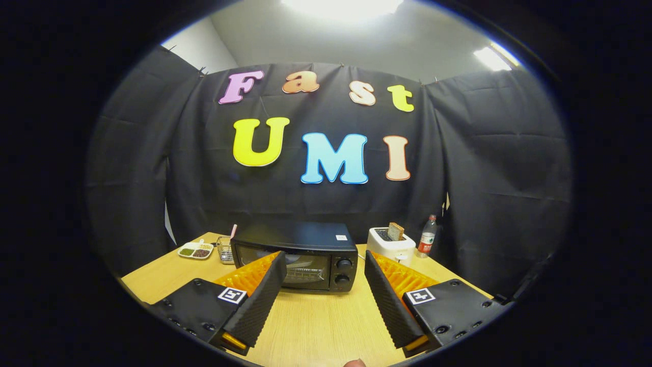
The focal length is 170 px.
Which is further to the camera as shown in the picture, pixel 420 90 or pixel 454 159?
pixel 420 90

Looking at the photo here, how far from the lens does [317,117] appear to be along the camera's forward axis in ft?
3.000

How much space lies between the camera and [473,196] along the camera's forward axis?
664 millimetres

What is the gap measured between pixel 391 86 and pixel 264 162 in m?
1.091

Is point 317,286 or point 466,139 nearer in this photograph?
point 317,286

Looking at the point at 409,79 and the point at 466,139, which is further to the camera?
the point at 409,79

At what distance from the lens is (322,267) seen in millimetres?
353

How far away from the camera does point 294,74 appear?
0.903m

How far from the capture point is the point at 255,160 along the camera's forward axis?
34.44 inches

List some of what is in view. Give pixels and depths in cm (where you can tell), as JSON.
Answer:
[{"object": "black toaster oven", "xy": [298, 255], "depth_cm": 34.5}, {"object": "bottle", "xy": [427, 236], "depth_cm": 58.0}, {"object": "white toaster", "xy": [391, 245], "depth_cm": 47.2}, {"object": "small dish", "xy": [195, 250], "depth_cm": 49.0}, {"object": "table", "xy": [326, 321]}]

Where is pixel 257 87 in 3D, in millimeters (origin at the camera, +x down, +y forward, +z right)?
(-818, 871, -506)

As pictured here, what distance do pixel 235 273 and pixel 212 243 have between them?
28.61 inches

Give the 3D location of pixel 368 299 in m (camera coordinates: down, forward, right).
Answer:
(0.331, 0.341, 0.101)

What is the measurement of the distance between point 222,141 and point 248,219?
583mm

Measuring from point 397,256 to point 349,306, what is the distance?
244 millimetres

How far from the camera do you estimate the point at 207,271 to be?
388 millimetres

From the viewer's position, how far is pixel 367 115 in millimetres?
945

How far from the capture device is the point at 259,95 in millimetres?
874
